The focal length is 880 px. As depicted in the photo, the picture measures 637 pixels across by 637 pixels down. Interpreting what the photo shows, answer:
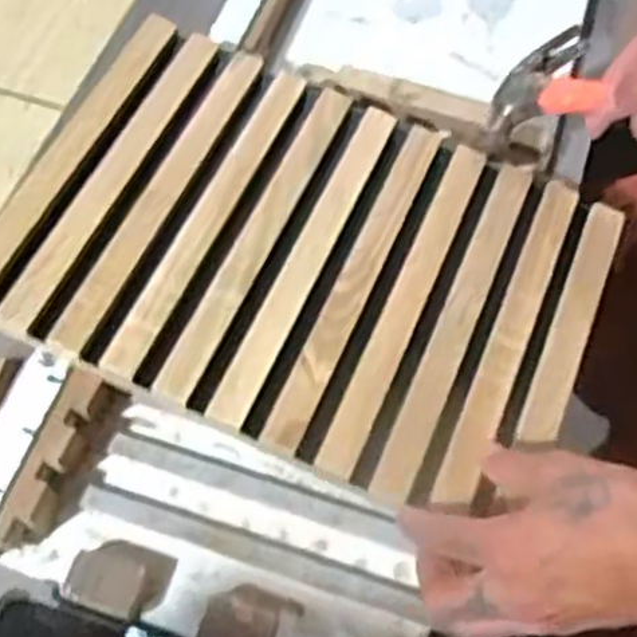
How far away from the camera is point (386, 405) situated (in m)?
0.498

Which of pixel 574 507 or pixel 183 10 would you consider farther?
pixel 183 10

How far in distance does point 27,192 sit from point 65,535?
0.201 meters

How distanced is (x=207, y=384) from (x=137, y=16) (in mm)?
346

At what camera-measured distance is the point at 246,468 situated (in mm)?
515

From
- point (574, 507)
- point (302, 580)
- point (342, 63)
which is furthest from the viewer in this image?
point (342, 63)

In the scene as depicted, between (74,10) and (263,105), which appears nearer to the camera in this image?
(263,105)

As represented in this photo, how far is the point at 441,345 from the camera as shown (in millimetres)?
517

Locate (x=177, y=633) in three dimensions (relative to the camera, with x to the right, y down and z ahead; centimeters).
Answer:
(-7.2, 16.2, 47.4)

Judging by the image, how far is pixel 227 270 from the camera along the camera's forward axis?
1.685 feet

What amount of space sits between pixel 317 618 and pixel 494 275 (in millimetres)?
222

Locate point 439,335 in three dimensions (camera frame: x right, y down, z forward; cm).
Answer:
(7.1, 1.0, 52.0)

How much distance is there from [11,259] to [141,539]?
0.567 ft

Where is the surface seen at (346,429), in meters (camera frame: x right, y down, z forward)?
(0.016, 0.060, 0.487)

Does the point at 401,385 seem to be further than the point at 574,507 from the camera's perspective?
Yes

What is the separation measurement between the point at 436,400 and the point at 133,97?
26.9 cm

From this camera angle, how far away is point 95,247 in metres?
0.516

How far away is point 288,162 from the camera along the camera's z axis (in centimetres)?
54.9

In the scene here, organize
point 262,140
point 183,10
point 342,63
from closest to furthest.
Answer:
1. point 262,140
2. point 342,63
3. point 183,10

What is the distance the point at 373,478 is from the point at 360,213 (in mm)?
163

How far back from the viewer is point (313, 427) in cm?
48.4

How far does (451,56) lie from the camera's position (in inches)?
25.13

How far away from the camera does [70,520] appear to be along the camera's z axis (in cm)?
49.6
